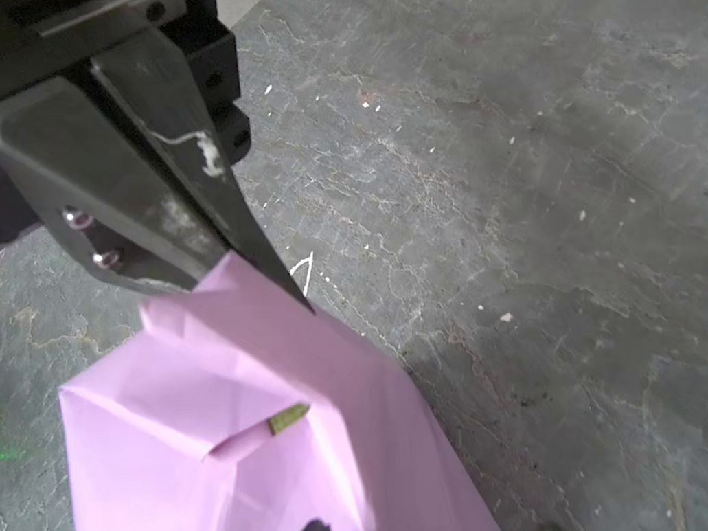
Input: Am I right that the spot at 9,294 is closer to the camera than the spot at 470,148, or not? Yes or no?
Output: no
Input: Does the spot at 332,3 sit beyond the 20 centimeters mark from the camera? Yes or no?
Output: yes
Input: If I'm looking through this camera, how far away is the spot at 39,69?
Output: 13.1 centimeters from the camera.
Input: Between the spot at 39,137 and the spot at 584,13, what's the distance?
Output: About 32.0 centimeters apart.
Input: distance from the spot at 702,472 to the spot at 470,148?
Output: Roughly 21.7 centimeters.
Input: Measure how far the spot at 332,3 and the spot at 9,294 are from each other.
Output: The distance is about 44.1 centimeters.
Input: Does the spot at 39,137 or the spot at 584,13 sit farther from the camera?
Output: Looks like the spot at 584,13.
Input: Give me the range from the camera to the spot at 702,472.
Output: The camera is 16.7 centimeters from the spot at 702,472.
